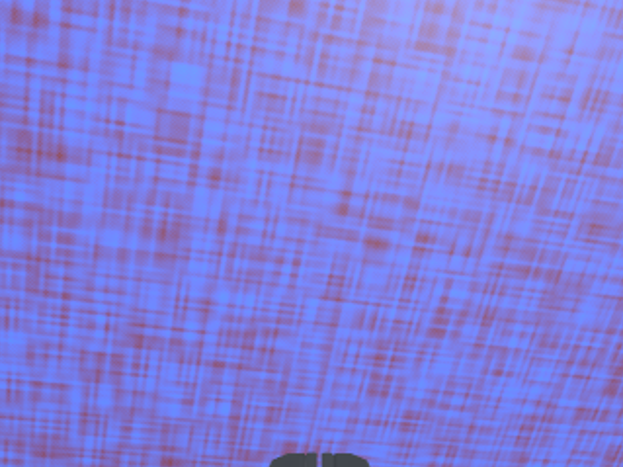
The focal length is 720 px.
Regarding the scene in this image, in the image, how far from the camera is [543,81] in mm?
168

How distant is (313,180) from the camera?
0.571ft

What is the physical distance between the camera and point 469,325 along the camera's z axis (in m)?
0.196

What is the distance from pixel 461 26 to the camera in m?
0.161

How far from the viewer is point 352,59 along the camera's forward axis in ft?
0.531

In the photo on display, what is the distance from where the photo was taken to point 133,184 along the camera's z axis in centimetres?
17.0

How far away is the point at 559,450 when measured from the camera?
219 millimetres

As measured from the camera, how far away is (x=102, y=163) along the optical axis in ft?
0.549

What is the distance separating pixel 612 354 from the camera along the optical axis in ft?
0.673
